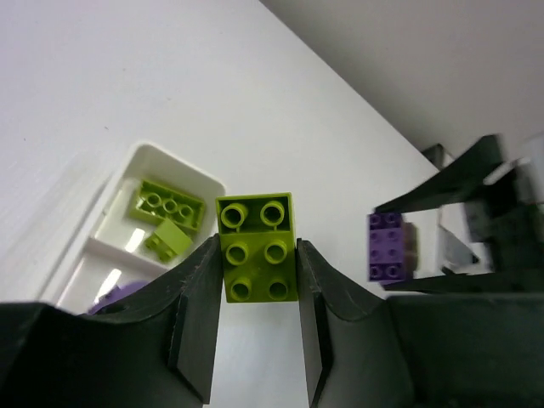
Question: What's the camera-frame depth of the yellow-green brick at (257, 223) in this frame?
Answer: 14.6 centimetres.

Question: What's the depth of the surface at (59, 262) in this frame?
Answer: 27.3 centimetres.

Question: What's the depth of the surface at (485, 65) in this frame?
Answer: 56.3 centimetres.

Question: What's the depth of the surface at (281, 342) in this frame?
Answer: 36.3 centimetres.

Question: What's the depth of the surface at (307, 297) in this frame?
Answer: 9.7 centimetres.

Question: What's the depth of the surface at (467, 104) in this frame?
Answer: 62.6 centimetres.

